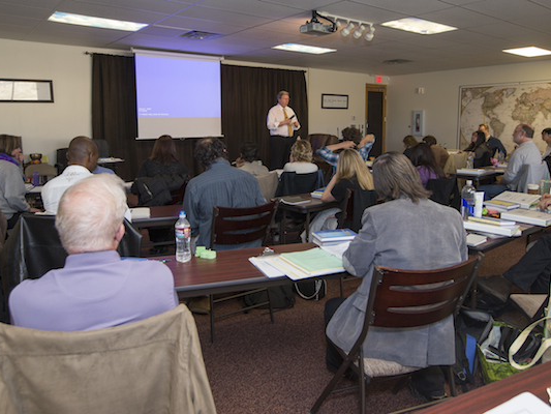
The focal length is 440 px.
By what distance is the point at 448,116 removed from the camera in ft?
35.0

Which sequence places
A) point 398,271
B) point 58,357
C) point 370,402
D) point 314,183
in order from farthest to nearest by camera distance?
point 314,183, point 370,402, point 398,271, point 58,357

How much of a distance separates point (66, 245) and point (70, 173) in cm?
173

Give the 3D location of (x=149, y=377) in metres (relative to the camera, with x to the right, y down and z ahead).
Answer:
(-0.29, 0.39, 1.01)

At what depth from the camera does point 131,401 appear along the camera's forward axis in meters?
1.02

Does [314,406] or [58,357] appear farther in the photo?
[314,406]

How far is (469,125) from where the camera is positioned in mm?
10237

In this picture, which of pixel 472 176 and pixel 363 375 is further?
pixel 472 176

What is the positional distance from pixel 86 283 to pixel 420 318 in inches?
45.6

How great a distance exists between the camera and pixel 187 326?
3.25 feet

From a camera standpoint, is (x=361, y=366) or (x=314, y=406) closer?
(x=361, y=366)

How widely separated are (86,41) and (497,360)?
22.4 ft

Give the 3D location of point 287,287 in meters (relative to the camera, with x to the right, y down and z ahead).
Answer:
(0.10, 0.61, 3.32)

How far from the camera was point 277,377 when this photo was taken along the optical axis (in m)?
2.38

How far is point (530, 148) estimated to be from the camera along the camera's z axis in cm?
512

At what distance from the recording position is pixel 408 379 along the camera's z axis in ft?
7.44

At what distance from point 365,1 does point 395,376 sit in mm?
3938

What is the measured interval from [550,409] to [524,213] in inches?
95.2

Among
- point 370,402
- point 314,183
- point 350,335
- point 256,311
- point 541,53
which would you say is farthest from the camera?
point 541,53

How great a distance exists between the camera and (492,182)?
681cm

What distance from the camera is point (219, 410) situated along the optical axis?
2.10 m

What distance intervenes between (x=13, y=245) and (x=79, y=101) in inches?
236

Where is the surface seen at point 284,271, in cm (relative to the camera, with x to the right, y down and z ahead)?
(4, 28, 186)
